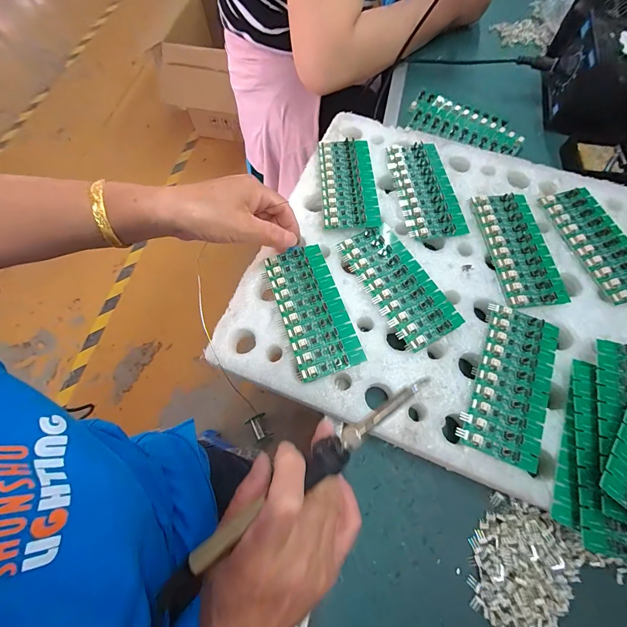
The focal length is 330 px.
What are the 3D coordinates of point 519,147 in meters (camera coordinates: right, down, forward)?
(0.279, -0.225, 0.446)

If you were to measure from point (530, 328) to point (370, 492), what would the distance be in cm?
21.3

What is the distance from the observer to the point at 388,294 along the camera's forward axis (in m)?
0.326

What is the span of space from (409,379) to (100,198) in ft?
0.982

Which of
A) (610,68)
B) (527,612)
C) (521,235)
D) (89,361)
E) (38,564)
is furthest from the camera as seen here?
(89,361)

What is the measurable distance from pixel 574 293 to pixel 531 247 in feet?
0.205

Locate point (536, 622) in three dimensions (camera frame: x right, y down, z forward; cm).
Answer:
(16.9, 23.5, 24.9)

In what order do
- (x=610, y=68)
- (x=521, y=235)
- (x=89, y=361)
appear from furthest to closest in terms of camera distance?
(x=89, y=361) → (x=610, y=68) → (x=521, y=235)

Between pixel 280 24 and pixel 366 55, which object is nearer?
pixel 366 55

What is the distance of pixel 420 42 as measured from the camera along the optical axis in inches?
20.64

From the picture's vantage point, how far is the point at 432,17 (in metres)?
0.487

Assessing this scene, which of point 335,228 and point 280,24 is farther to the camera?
point 280,24

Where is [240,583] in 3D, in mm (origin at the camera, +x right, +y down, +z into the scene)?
(-40, 150, 182)

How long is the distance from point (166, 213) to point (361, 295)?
191mm

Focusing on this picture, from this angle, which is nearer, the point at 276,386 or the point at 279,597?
the point at 279,597

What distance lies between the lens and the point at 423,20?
0.483m

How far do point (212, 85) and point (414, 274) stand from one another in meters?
1.297

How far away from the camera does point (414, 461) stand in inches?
12.05

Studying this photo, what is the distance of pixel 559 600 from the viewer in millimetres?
249

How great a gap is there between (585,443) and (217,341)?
0.328 meters

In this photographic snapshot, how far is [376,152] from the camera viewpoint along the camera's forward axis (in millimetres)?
411

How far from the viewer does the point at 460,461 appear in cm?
27.3

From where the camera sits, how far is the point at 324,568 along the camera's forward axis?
20.2cm
